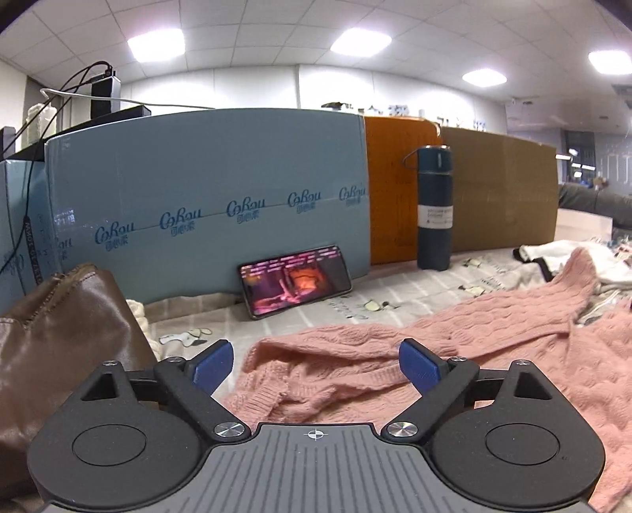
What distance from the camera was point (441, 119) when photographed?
13.594ft

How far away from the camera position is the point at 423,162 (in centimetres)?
45.4

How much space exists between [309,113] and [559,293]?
44.1cm

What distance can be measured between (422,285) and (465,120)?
17.419ft

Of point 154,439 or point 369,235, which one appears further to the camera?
point 369,235

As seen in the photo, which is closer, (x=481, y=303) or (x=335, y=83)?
(x=481, y=303)

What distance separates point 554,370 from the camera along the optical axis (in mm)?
191

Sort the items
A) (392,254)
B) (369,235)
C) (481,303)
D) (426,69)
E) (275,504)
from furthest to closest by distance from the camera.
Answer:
(426,69)
(392,254)
(369,235)
(481,303)
(275,504)

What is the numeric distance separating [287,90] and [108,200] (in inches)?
153.57

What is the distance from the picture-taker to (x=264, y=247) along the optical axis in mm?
392

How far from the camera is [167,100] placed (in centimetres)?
290.0

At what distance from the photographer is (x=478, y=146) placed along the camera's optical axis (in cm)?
53.3

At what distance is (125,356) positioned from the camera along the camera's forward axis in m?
0.173

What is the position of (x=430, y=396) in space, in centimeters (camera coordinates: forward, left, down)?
(7.5, -3.2, 3.5)

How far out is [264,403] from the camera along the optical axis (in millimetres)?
176

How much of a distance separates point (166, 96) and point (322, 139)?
3727 millimetres

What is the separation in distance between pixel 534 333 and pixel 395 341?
15.5 centimetres

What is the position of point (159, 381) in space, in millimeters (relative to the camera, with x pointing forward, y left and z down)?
(82, 51, 35)

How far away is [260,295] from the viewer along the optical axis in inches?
14.74

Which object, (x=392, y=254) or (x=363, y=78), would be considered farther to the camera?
(x=363, y=78)

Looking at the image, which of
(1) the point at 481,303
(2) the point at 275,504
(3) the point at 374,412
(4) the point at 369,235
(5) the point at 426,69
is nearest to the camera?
(2) the point at 275,504

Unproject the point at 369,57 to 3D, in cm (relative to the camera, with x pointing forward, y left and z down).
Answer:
(315.8, -69.2, -288.9)

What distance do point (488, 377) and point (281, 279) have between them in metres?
0.327
